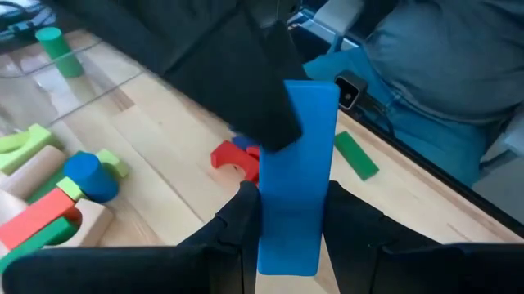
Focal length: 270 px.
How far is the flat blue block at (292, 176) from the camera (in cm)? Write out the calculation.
True span ≈ 2.4 cm
Opposite edges: (260, 173), (329, 181)
Apparent span = √((329 − 260)² + (181 − 173)²) = 69 px
Distance from the camera = focal length × true span / apparent span = 270 × 2.4 / 69 = 9.4 cm
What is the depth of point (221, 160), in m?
0.334
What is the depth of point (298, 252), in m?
0.100
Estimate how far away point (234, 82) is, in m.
0.068
